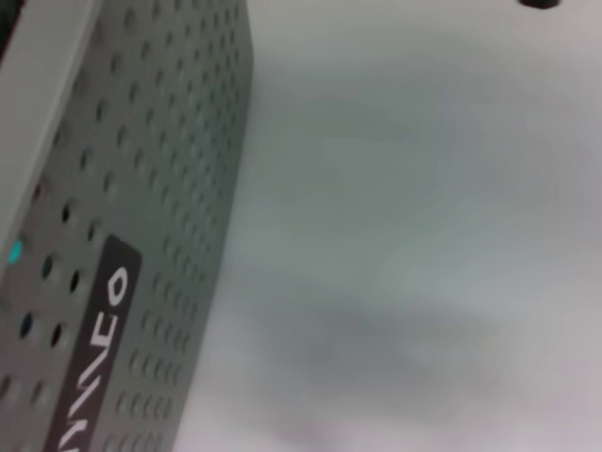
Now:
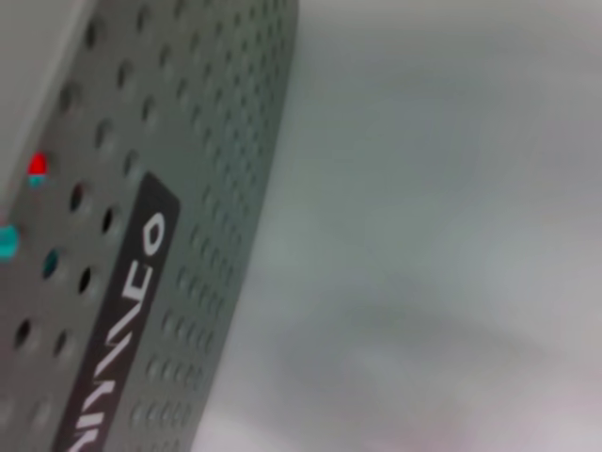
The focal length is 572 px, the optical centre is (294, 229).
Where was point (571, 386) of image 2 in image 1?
[512, 398]
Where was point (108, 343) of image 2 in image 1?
[79, 386]
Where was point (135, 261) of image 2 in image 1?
[101, 312]
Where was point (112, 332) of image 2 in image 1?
[82, 377]
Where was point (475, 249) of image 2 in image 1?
[422, 274]
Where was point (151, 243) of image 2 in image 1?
[116, 295]
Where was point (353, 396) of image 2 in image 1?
[314, 417]
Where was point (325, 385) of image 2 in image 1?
[289, 408]
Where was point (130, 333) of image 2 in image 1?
[99, 376]
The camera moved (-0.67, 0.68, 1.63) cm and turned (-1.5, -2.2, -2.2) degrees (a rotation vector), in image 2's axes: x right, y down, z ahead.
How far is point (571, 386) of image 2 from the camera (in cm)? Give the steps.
In image 1: (512, 398)
Lens distortion: small
Corrected for the turn = (512, 398) rotated by (1.5, 2.2, 2.2) degrees = (529, 393)
Shift in x = 529 - 571 = -42 px
Pixels from centre = 529 - 294 = 235 px
Depth = (focal length × move right - pixels from centre × move ahead) / shift = (572 × (-0.67) - 235 × 1.63) / (-42) = (-383.24 - 383.05) / (-42) = -766.29 / (-42) = 18.2 cm
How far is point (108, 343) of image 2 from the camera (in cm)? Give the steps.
In image 1: (79, 386)
Lens distortion: small
Corrected for the turn = (79, 386) rotated by (1.5, 2.2, 2.2) degrees = (100, 360)
Shift in y = 360 - 343 = 17 px
Pixels from centre = 360 - 229 = 131 px
Depth = (focal length × move down - pixels from centre × move ahead) / shift = (572 × 0.68 - 131 × 1.63) / 17 = (388.96 - 213.53) / 17 = 175.43 / 17 = 10.3 cm
